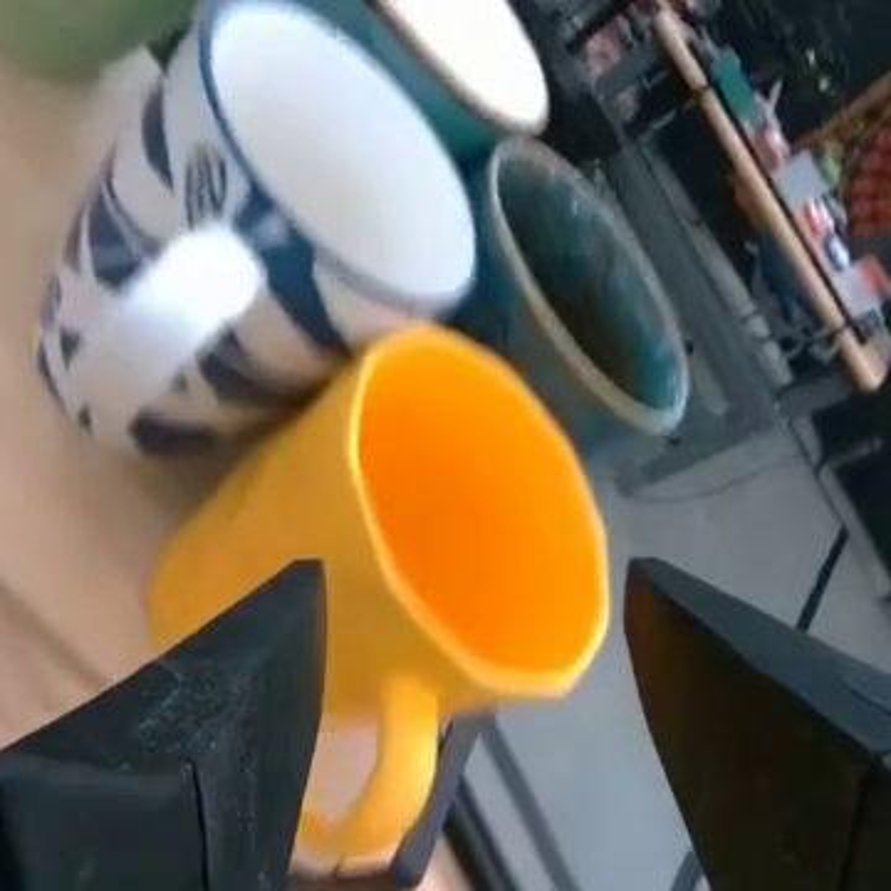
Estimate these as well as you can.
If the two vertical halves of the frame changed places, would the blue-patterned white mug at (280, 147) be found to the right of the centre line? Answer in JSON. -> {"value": "yes"}
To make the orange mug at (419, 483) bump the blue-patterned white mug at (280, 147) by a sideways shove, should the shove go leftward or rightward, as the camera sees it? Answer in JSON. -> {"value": "leftward"}
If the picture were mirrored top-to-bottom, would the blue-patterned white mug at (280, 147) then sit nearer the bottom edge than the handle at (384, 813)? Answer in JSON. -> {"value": "yes"}
